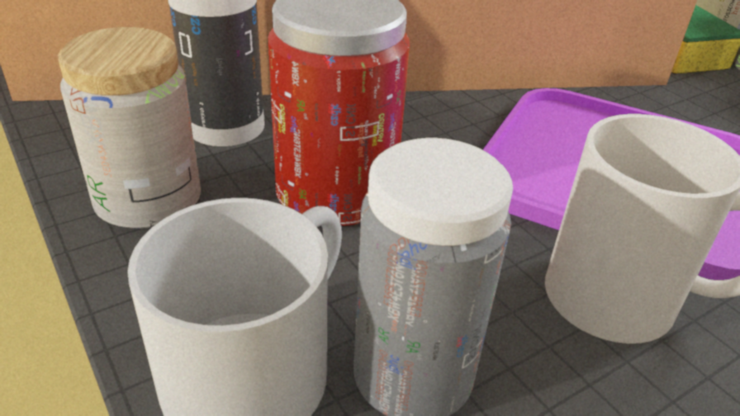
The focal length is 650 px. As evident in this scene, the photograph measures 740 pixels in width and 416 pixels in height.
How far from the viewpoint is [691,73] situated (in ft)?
2.149

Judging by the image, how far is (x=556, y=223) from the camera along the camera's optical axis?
444 mm

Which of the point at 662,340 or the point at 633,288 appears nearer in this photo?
the point at 633,288

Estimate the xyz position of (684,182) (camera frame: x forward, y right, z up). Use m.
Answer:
(0.372, 0.181, 0.014)

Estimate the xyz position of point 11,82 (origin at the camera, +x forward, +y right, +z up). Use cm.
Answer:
(53.8, -29.8, 10.5)

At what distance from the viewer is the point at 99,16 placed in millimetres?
515

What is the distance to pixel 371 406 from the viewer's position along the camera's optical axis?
327 millimetres

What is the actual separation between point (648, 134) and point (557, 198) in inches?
4.29

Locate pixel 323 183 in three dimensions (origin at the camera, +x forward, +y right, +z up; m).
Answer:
(0.409, -0.030, 0.015)

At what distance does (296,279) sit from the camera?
0.337 metres

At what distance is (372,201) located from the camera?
258 mm

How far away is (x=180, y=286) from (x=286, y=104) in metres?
0.126

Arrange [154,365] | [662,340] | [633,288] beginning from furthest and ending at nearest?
[662,340] → [633,288] → [154,365]

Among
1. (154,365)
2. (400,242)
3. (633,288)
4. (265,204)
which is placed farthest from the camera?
(633,288)

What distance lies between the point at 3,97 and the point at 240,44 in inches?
9.33

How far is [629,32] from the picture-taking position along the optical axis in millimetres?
591

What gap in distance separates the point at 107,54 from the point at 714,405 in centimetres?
38.4

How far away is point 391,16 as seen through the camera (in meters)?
0.371

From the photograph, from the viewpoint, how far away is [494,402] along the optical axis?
33.2cm

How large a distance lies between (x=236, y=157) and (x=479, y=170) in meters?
0.277

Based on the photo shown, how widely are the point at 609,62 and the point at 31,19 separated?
50.1 centimetres

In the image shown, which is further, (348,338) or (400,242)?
(348,338)
